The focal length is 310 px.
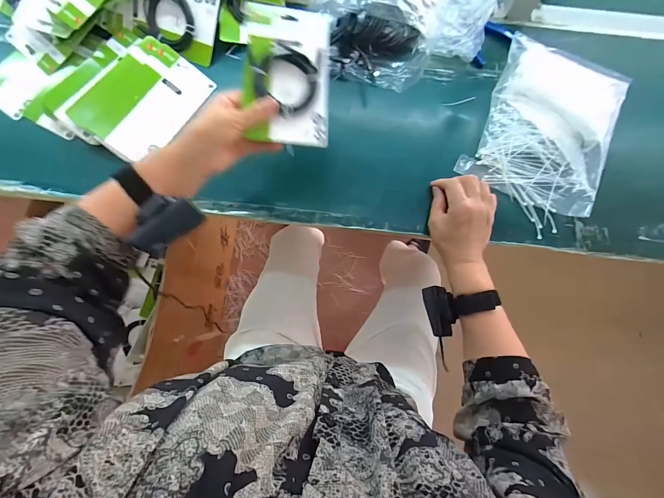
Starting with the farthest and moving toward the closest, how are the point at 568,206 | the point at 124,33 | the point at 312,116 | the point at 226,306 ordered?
1. the point at 226,306
2. the point at 124,33
3. the point at 568,206
4. the point at 312,116

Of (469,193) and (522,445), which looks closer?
(522,445)

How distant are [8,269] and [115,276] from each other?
80mm

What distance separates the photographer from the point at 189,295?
2.713ft

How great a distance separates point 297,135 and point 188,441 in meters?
0.33

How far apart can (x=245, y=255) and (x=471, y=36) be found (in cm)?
97.4

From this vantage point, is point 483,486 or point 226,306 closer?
point 483,486

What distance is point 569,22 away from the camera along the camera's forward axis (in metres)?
0.55

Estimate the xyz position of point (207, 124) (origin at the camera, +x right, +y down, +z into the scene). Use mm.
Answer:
(-135, -135, 336)

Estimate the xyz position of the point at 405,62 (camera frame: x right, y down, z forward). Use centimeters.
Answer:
(12.5, -31.7, 52.8)

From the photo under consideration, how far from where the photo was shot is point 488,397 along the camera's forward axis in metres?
0.35

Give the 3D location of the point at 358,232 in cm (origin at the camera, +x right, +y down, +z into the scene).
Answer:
(11.7, -7.5, 137.5)

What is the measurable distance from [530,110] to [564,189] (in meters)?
0.13

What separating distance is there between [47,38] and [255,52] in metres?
0.42

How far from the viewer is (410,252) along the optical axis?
2.552 feet

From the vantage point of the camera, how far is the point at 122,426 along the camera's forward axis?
195 mm

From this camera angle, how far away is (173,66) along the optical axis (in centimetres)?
50.1

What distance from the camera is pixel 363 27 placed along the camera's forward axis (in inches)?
19.30

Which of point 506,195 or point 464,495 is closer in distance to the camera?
point 464,495

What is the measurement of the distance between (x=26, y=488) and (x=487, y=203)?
19.33 inches

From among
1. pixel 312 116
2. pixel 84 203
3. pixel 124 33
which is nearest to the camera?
pixel 84 203

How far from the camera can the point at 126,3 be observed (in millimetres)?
503

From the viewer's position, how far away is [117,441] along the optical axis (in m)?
0.18
